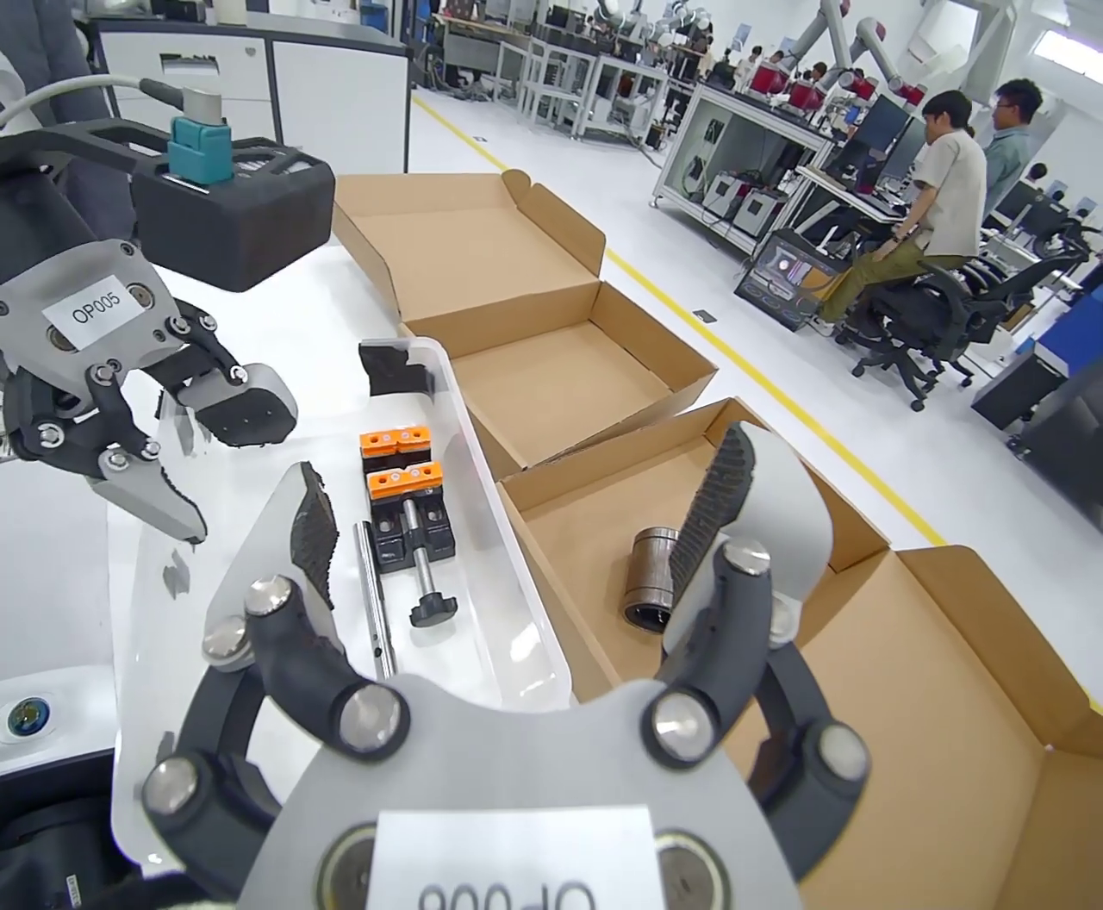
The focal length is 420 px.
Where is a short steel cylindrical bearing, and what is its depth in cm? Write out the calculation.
Position in the image: (650, 576)
Edges: (642, 629), (660, 526)
Size in the image = √((660 - 642)² + (629 - 526)²) = 105 px
Real size ≈ 8.4 cm
Depth = focal length × real size / size in the image = 420 × 8.4 / 105 = 33.6 cm
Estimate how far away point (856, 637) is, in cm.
30.4
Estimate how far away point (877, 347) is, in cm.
245.6
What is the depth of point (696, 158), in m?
3.15
